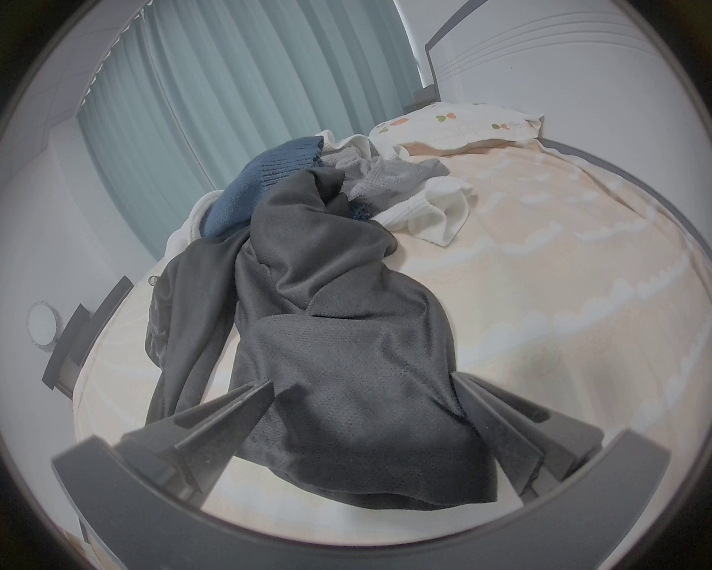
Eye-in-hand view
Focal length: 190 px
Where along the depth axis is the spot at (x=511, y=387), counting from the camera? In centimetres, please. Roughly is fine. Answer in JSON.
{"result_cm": 7}
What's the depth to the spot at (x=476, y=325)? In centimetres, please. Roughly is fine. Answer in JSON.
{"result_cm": 10}
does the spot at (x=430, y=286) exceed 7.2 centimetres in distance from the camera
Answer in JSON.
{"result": true}
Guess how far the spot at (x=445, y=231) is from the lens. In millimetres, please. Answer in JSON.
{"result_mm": 160}
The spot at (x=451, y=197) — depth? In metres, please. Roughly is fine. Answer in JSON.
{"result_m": 0.16}
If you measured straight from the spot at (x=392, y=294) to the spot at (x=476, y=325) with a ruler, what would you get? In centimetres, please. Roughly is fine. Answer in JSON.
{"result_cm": 5}
